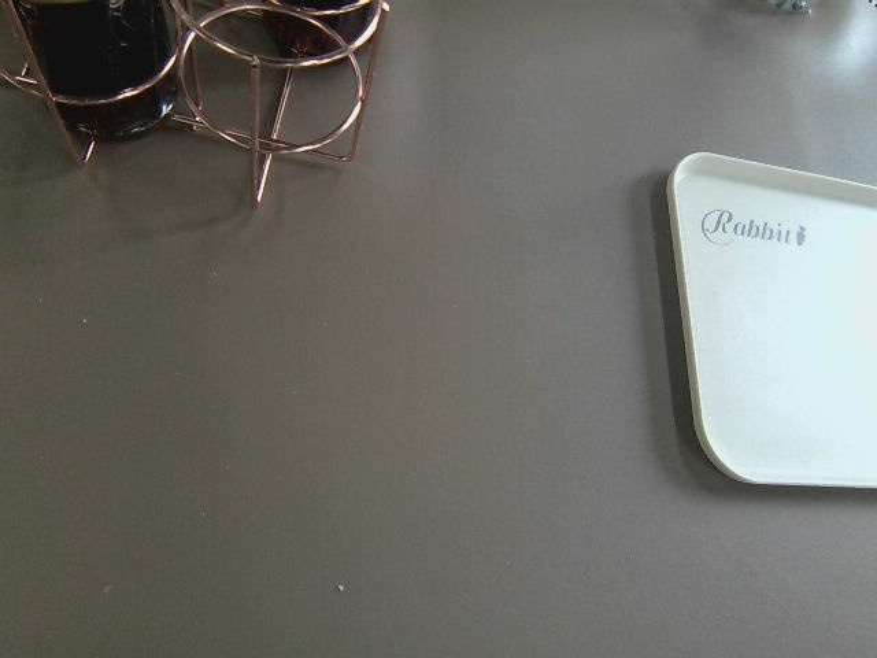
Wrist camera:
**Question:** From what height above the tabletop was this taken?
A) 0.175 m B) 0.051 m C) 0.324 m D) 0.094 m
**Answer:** C)

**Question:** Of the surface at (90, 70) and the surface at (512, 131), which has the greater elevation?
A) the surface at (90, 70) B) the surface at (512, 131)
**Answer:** A)

